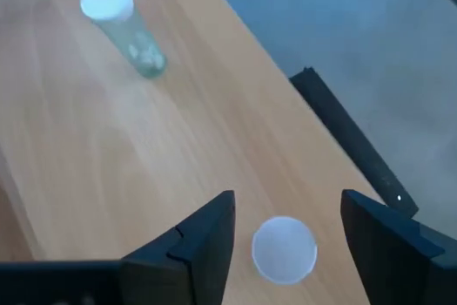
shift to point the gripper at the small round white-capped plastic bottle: left: 0.4 cm, down: 2.0 cm
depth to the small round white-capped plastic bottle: 11.2 cm
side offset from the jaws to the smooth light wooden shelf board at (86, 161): left: 13.4 cm
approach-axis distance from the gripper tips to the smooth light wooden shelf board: 8.1 cm
